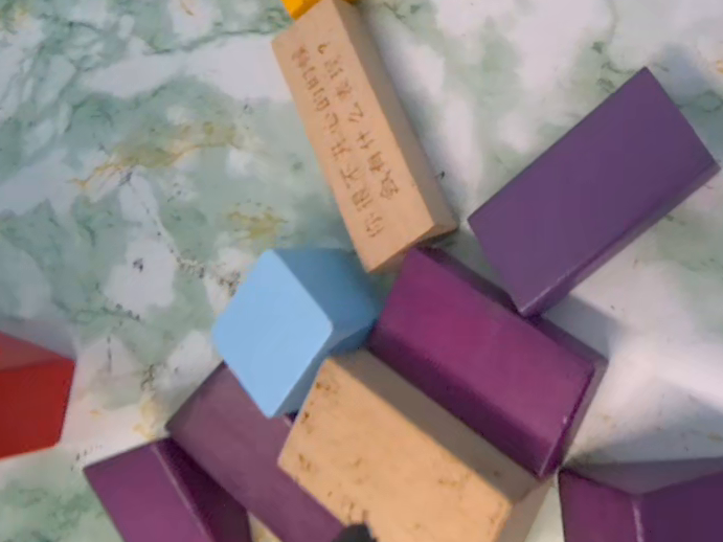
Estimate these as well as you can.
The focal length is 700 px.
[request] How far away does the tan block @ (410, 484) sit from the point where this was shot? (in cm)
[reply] 17.4
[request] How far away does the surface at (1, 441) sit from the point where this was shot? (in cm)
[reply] 27.0
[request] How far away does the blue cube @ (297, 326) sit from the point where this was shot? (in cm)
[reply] 19.2
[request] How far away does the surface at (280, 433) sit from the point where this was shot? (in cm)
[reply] 21.3
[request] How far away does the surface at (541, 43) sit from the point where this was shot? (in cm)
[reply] 18.6
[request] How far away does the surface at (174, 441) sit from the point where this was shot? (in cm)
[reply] 22.9
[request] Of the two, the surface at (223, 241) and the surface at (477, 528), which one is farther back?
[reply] surface at (223, 241)
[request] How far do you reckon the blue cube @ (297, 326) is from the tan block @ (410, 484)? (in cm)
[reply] 4.7
